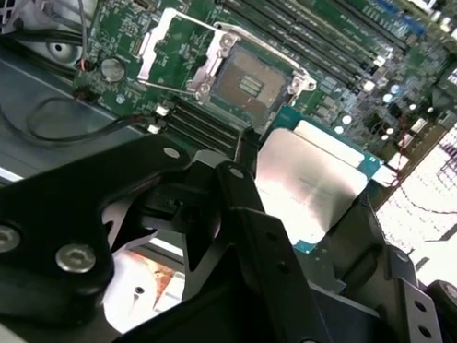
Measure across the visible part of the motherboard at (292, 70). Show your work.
True span ≈ 31.5 cm
Edges: (83, 70), (442, 70)
Span in pixels = 442 - 83 = 359 px
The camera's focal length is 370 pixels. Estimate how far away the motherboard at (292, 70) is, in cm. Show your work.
Distance from the camera = focal length * true span / span in pixels = 370 * 31.5 / 359 = 32.5 cm
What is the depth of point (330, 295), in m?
0.094
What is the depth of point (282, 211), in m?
0.150
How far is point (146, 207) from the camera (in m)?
0.105
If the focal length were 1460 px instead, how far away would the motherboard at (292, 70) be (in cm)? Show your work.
Distance from the camera = focal length * true span / span in pixels = 1460 * 31.5 / 359 = 128.1 cm
